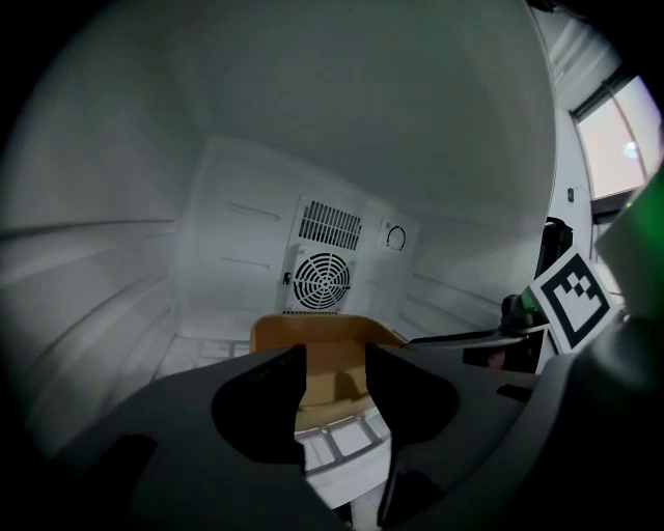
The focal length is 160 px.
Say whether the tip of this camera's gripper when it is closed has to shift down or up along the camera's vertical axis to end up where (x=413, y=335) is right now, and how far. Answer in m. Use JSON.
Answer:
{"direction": "down", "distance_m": 0.070}

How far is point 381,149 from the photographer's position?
0.363ft

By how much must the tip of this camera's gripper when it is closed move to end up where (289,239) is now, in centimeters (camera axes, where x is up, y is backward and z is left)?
(8.8, -7.1, 6.2)

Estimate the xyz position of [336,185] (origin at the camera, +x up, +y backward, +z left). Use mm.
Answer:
(106, -186, -2)

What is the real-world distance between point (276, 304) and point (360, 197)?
7.27 inches

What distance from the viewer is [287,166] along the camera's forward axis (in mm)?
153

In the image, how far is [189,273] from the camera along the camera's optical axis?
134 mm

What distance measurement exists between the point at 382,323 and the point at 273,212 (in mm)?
272

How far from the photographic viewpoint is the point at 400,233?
259mm

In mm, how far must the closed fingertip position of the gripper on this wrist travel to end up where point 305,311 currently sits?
110

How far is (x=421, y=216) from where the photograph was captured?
9.29 inches

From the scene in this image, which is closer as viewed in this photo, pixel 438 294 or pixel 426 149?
pixel 426 149

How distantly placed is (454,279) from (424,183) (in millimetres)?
157

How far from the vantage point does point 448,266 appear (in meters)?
0.219

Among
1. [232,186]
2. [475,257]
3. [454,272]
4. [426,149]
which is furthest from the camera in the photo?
[454,272]

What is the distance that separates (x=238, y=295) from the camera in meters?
0.168

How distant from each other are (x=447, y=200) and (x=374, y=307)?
20.6 cm

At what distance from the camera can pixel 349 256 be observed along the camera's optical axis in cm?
22.5

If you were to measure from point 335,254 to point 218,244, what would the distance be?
144mm

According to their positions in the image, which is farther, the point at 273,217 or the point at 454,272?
the point at 454,272

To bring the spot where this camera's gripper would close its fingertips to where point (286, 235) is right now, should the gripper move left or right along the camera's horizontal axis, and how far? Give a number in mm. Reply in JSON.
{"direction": "left", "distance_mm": 65}

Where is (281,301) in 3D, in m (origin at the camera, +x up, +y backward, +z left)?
(-0.043, -0.194, 0.069)

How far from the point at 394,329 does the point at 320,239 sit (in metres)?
0.232

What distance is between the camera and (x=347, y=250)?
0.221m

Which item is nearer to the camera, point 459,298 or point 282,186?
point 282,186

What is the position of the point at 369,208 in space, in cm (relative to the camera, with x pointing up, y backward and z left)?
(8.6, -21.8, -5.1)

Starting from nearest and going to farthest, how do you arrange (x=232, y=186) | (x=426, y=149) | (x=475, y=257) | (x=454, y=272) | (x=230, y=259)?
(x=426, y=149) < (x=232, y=186) < (x=230, y=259) < (x=475, y=257) < (x=454, y=272)
